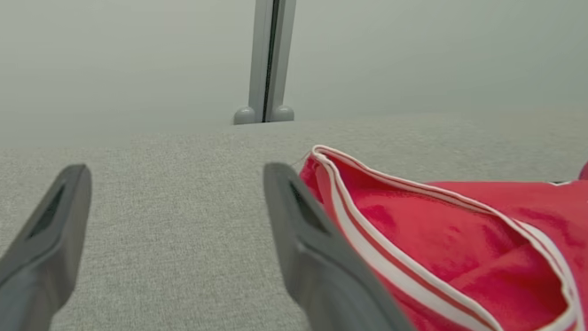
Prompt: Estimate, in the real 3D scene, the distance from point column 505, row 226 to point column 131, row 253.
[A] 213 millimeters
[B] 454 millimeters
Response: A

Prompt: Where along the depth axis is point column 131, row 253, counting from the camera?
[A] 178 millimeters
[B] 264 millimeters
Response: B

Prompt: the depth at point column 505, row 226?
[A] 131 millimeters
[B] 264 millimeters
Response: B

Prompt: What's farther from the viewpoint: point column 11, row 43 or point column 489, row 204?
[A] point column 11, row 43
[B] point column 489, row 204
Response: A

Prompt: Of point column 47, row 67 and point column 462, row 224, which is a longer way from the camera?
[A] point column 462, row 224
[B] point column 47, row 67
Response: B

Prompt: Depth to point column 199, row 311, please.
[A] 235 millimeters
[B] 26 millimeters
[C] 55 millimeters
[D] 114 millimeters
Response: A

